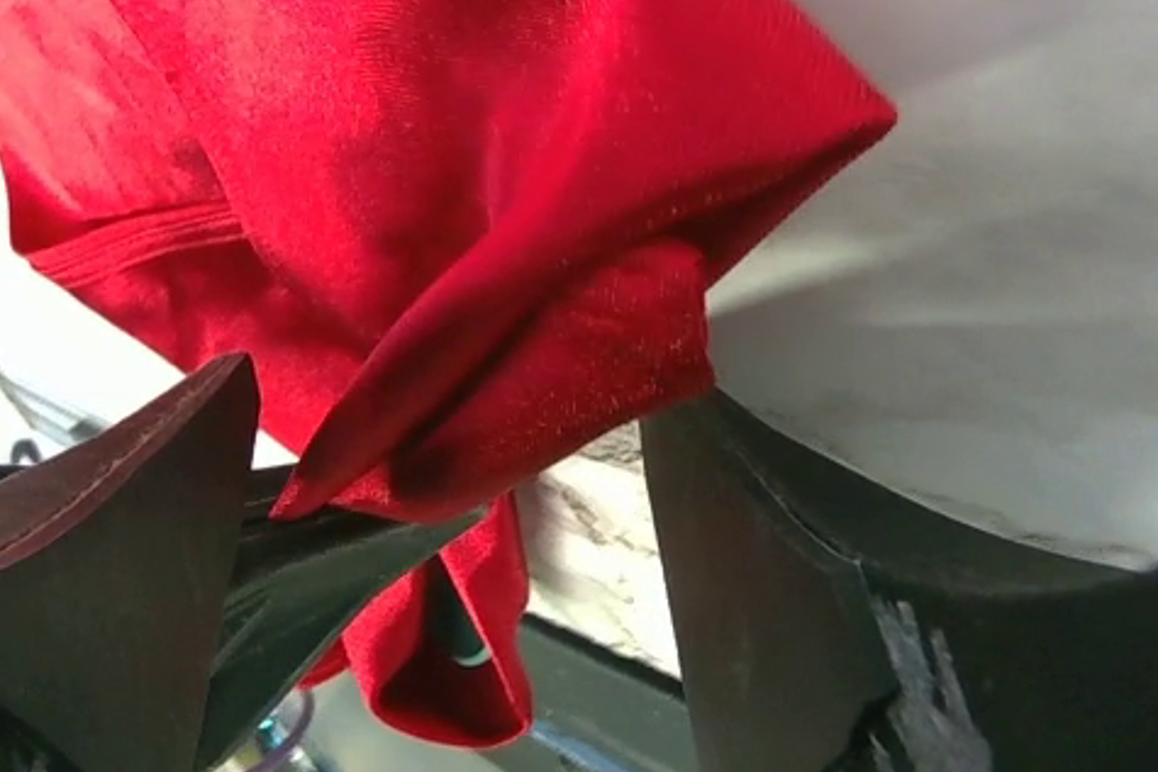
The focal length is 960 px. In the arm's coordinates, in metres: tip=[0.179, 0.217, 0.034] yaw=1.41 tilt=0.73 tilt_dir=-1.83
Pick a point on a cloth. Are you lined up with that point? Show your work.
Cloth: pixel (366, 79)
Going straight down, the gripper lands at: (445, 379)
Error right in the image ≈ -0.024 m
Error up in the image ≈ 0.039 m
Image right, in the arm's axes = (cos(yaw), sin(yaw)) = (cos(1.41), sin(1.41)) = (0.160, 0.987)
Image up, in the arm's axes = (-sin(yaw), cos(yaw)) = (-0.987, 0.160)
Move = error right × image right + error up × image up = -0.024 × (0.160, 0.987) + 0.039 × (-0.987, 0.160) = (-0.042, -0.017) m
Goal = tip + move = (0.179, 0.217) + (-0.042, -0.017) = (0.137, 0.200) m
Length of the move = √((-0.042)² + (-0.017)²) = 0.045 m
Lined up (within 0.02 m)? 0.045 ≥ 0.02, so no
